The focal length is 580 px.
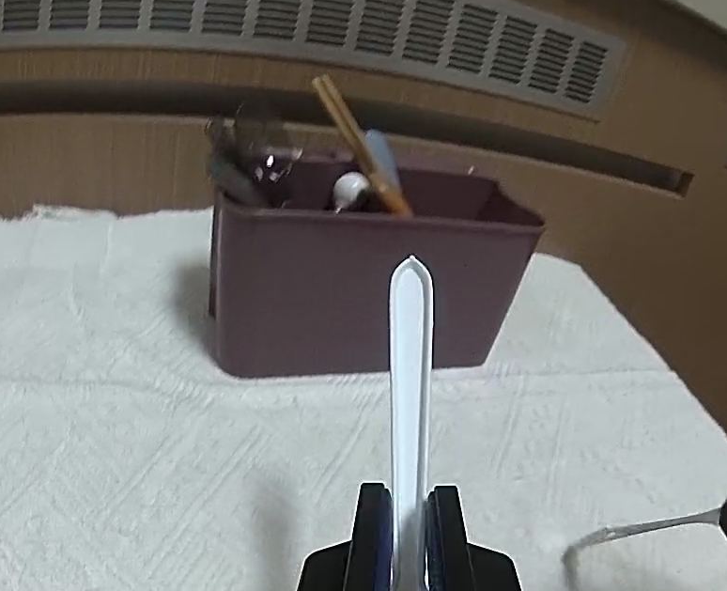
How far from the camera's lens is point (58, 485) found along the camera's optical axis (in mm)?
232

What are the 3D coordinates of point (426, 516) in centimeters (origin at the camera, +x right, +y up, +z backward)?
(1.3, -4.7, -11.7)

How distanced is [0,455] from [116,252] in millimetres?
195

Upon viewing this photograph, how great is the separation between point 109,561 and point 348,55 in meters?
0.365

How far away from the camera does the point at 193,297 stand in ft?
1.230

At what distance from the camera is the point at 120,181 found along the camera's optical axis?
421mm

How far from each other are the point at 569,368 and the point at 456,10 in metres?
0.284

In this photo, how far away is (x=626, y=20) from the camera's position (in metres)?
0.432

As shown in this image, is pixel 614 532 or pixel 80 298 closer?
pixel 614 532

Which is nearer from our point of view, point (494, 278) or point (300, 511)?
point (300, 511)

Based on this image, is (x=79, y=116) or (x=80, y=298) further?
(x=79, y=116)

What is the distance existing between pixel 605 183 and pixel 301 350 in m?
0.367

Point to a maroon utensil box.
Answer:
(363, 295)

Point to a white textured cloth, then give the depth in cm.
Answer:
(73, 463), 24.5 cm

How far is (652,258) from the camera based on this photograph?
1.960ft

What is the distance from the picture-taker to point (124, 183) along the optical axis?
42.3 cm

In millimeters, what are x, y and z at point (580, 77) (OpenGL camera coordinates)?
(186, 195, -458)

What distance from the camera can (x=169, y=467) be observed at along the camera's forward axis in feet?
0.849

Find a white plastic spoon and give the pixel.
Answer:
[409, 369]

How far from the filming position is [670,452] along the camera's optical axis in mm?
338
